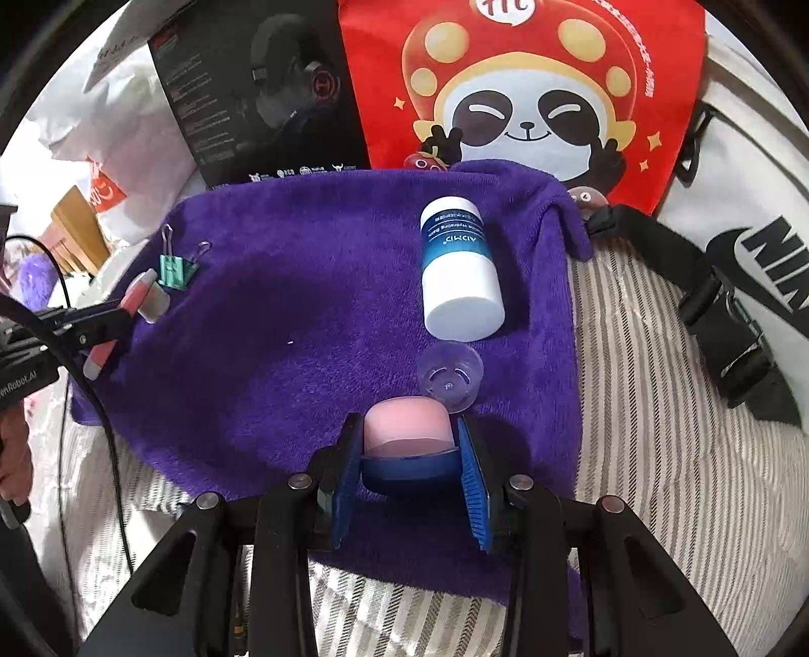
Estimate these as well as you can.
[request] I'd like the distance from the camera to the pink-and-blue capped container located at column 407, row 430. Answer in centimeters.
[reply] 10.9 centimeters.
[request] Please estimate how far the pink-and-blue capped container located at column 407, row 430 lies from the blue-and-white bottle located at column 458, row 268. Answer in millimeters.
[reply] 70 millimeters.
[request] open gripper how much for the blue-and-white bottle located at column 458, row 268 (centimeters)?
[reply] 3.4 centimeters.
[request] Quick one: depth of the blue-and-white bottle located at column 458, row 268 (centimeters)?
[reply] 12.9 centimeters.
